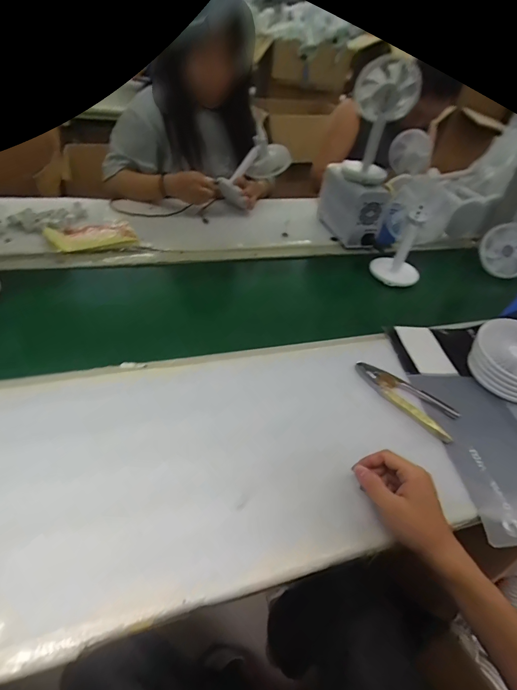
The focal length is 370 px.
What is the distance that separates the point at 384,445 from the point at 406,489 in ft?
0.407

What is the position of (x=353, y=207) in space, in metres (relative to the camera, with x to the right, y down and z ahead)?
(0.251, -0.362, 0.967)

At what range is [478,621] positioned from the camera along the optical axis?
342 mm

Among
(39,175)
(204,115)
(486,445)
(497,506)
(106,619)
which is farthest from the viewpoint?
(39,175)

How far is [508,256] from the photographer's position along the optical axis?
0.939 meters

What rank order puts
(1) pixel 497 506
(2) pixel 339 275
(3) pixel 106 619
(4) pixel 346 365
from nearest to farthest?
(3) pixel 106 619 → (1) pixel 497 506 → (4) pixel 346 365 → (2) pixel 339 275

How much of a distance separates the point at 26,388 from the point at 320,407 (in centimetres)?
41.5

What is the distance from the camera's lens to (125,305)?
85.7cm

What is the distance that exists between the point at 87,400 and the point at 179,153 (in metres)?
0.854

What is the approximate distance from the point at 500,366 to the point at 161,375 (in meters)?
0.524

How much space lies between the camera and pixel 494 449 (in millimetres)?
513

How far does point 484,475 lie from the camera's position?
0.487 meters

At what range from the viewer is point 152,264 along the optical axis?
817 mm

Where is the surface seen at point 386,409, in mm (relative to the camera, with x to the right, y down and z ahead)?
(193, 98, 555)

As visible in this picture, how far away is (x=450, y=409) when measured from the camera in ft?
1.814

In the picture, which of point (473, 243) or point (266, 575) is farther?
point (473, 243)

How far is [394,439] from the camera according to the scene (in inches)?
20.67

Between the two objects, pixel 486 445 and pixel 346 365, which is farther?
pixel 346 365

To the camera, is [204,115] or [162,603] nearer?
[162,603]

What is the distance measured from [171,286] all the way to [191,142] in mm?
483

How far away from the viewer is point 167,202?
3.262 ft

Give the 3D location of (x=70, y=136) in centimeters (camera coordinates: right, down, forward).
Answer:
(-102.7, -113.8, 201.4)

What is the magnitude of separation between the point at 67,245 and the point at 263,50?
7.322 ft
